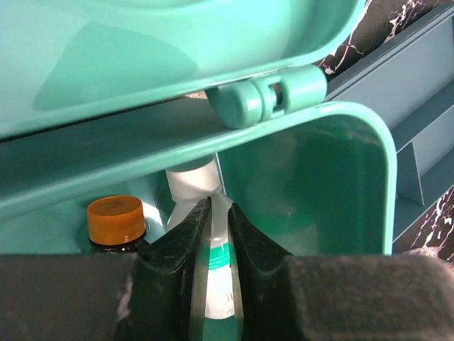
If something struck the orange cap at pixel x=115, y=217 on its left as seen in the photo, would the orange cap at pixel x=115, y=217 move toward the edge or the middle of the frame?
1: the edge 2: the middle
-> 2
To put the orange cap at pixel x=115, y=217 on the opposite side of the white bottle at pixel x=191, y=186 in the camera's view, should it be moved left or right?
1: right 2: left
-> 1
